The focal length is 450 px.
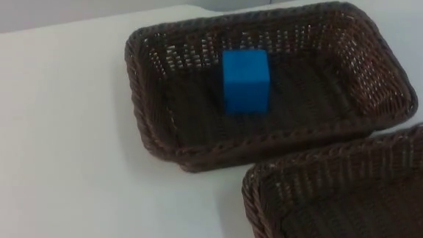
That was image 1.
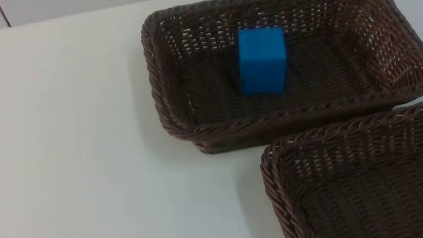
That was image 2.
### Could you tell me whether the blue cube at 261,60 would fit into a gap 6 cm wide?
yes

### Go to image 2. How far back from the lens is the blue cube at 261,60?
about 47.7 cm

